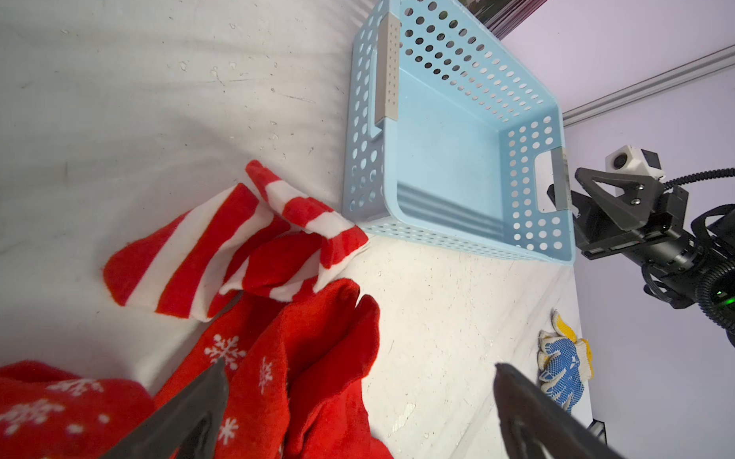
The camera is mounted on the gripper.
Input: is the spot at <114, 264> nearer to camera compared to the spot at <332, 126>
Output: Yes.
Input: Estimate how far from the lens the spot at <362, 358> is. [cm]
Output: About 14.9 cm.
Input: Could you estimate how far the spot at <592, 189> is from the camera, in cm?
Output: About 32.1 cm.
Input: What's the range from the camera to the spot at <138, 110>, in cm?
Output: About 15.8 cm.
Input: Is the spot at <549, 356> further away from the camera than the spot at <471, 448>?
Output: Yes.
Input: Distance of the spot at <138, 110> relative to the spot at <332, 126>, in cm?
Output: About 14.0 cm.
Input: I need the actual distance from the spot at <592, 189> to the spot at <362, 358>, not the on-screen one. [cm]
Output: About 34.1 cm.
